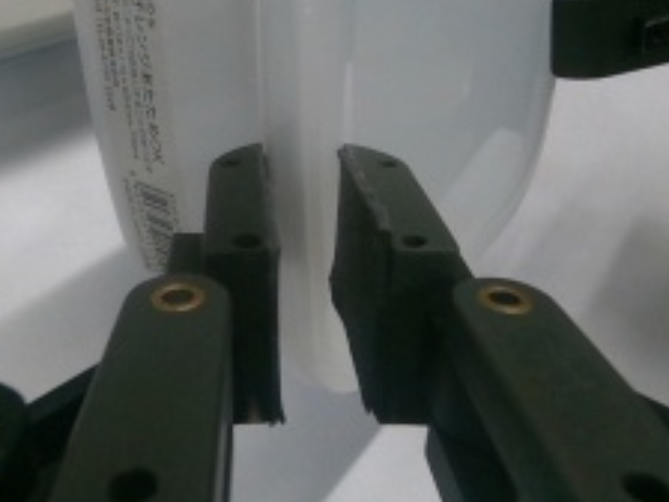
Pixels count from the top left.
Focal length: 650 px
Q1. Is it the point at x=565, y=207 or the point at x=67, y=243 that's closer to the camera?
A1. The point at x=67, y=243

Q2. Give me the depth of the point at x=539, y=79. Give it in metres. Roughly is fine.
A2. Approx. 0.19 m

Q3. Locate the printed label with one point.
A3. x=141, y=129

